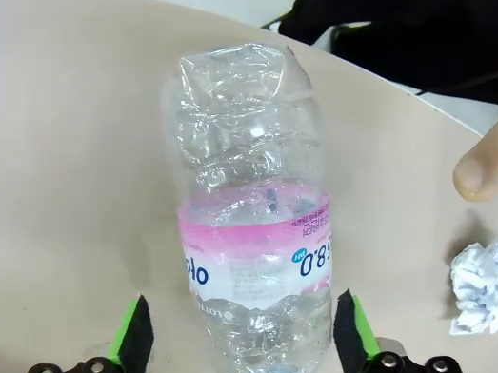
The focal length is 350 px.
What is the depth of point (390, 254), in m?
0.169
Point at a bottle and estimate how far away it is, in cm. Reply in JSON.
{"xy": [247, 222], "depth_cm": 10.3}
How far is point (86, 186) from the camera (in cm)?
14.4
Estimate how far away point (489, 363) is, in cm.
21.8
